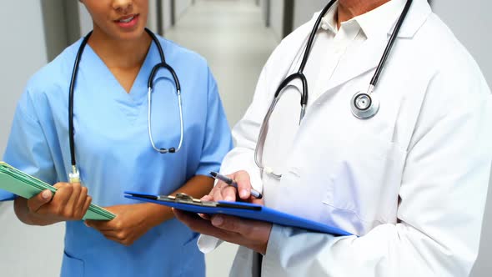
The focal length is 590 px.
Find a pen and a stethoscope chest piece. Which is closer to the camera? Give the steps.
Pen: pixel (233, 183), depth ~ 94.5 cm
Stethoscope chest piece: pixel (364, 105), depth ~ 83.4 cm
Comparison: 83.4 < 94.5
Closer to the camera: stethoscope chest piece
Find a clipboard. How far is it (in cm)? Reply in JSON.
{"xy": [236, 211], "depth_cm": 76.5}
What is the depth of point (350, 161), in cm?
84.7
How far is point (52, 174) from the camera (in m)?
1.09
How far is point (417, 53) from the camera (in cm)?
83.0
